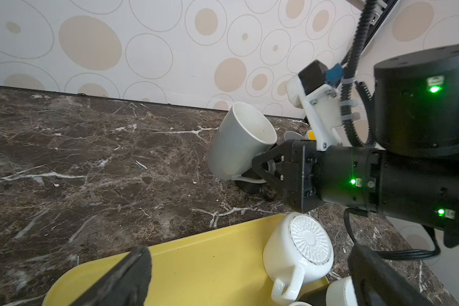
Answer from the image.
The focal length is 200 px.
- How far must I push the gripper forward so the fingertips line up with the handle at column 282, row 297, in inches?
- 3.5 inches along the approach axis.
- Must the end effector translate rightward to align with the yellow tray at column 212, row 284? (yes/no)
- no
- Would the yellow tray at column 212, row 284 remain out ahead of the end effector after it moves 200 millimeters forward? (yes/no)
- no
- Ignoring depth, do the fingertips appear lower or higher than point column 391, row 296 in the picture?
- The fingertips are higher in the picture.
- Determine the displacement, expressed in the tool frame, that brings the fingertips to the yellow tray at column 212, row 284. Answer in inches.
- You'd move 2.1 inches left, 8.5 inches down and 4.6 inches forward.
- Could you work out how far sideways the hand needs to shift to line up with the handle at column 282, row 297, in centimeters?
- Close to 4.3 centimeters right.
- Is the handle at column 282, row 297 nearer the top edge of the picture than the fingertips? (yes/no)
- No.
